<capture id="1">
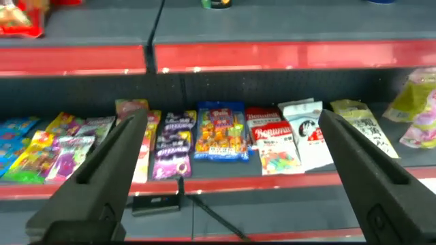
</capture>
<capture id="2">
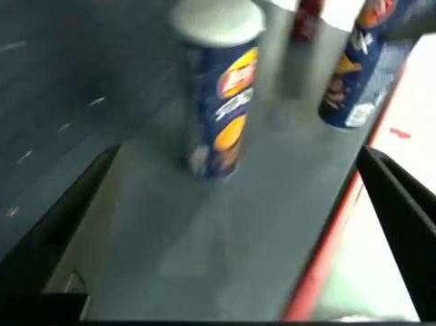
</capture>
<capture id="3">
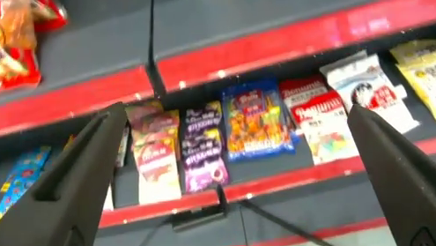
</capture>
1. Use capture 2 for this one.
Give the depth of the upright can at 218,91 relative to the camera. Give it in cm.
approx. 26.3 cm
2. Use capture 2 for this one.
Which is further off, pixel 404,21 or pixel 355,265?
pixel 355,265
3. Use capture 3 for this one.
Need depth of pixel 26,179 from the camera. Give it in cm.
approx. 85.8 cm
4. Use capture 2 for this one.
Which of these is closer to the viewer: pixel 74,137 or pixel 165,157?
pixel 74,137
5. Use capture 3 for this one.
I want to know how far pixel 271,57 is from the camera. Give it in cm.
approx. 37.0 cm
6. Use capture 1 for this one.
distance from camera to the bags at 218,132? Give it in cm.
approx. 69.1 cm
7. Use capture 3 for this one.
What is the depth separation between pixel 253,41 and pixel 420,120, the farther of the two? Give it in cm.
approx. 31.1 cm
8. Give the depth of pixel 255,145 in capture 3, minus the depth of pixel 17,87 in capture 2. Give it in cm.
43.9 cm
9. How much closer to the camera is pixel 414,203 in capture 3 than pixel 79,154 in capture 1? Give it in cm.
56.6 cm
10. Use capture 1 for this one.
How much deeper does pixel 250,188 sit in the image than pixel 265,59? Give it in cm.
approx. 30.5 cm
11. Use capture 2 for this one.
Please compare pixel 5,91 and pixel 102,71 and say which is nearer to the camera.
pixel 5,91
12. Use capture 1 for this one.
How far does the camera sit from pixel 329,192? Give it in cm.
approx. 100.9 cm
